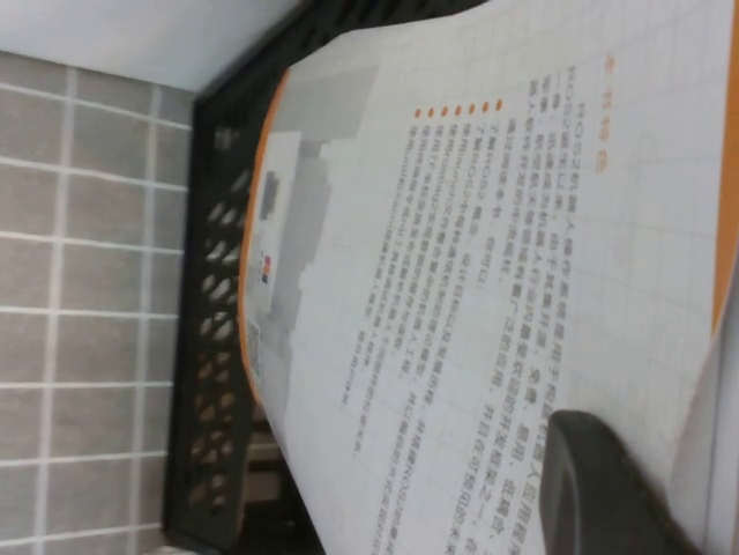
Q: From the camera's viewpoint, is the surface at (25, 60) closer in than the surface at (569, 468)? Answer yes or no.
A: No
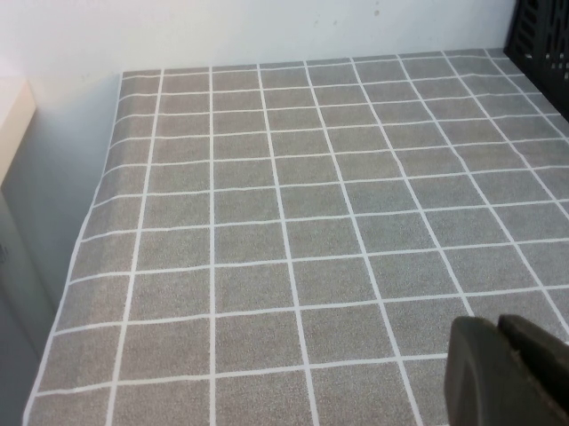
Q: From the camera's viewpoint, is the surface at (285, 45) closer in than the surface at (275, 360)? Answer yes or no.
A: No
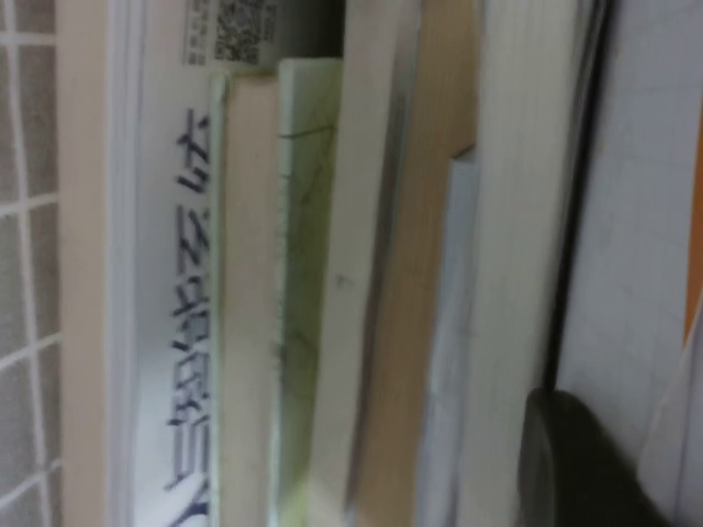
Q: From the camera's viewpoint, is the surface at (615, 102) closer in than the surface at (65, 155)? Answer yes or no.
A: Yes
